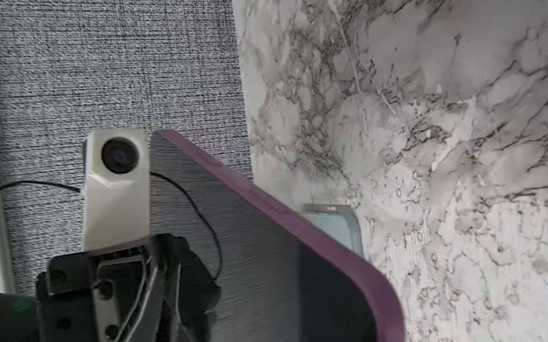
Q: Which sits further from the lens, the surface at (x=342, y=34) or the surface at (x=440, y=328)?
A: surface at (x=342, y=34)
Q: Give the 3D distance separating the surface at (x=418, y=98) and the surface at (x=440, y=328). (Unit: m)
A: 0.124
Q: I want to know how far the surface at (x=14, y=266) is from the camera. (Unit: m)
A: 0.666
